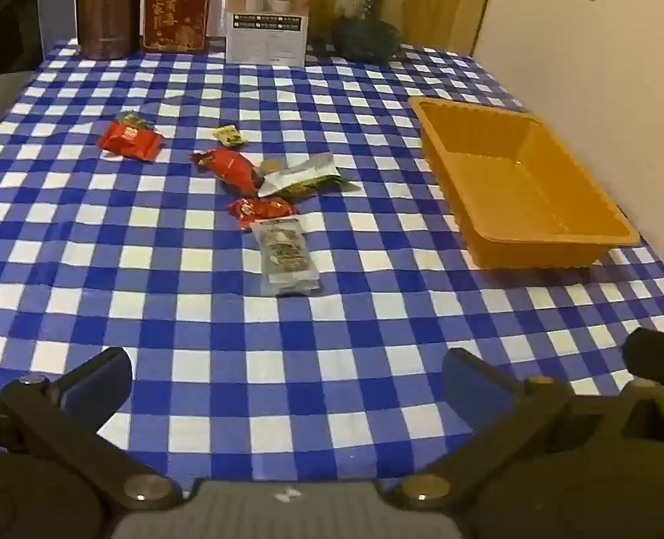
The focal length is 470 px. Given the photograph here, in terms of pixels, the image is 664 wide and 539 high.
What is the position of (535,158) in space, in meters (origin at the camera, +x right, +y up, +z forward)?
(0.288, 0.150, 0.608)

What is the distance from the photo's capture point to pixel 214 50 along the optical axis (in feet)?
2.479

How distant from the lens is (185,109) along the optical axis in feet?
1.949

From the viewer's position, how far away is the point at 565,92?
691mm

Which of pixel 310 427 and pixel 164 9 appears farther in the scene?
pixel 164 9

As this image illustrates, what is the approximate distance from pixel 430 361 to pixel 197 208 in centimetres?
26.8

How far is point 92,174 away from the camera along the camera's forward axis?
18.24 inches

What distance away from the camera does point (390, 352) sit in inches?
14.70

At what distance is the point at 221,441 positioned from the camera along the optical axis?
11.65 inches

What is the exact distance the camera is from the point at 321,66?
2.473 ft

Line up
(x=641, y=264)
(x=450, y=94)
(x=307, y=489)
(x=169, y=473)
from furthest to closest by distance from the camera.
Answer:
(x=450, y=94) > (x=641, y=264) > (x=169, y=473) > (x=307, y=489)

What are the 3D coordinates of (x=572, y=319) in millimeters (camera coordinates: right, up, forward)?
(242, -53, 430)

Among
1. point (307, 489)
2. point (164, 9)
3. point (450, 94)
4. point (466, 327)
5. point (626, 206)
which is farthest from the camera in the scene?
point (450, 94)

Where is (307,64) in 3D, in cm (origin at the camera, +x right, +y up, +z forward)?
(-3.8, 35.2, 75.8)

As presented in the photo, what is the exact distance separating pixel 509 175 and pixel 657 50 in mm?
296

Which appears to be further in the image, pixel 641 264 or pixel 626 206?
pixel 626 206

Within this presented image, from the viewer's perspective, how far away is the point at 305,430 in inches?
12.34

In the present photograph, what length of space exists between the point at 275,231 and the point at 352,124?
0.274 metres

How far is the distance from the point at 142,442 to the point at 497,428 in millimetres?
270

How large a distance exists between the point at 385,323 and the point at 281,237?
0.120m

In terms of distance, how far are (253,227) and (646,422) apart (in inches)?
15.26

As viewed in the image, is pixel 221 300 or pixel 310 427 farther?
pixel 221 300

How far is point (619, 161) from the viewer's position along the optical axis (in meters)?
0.598
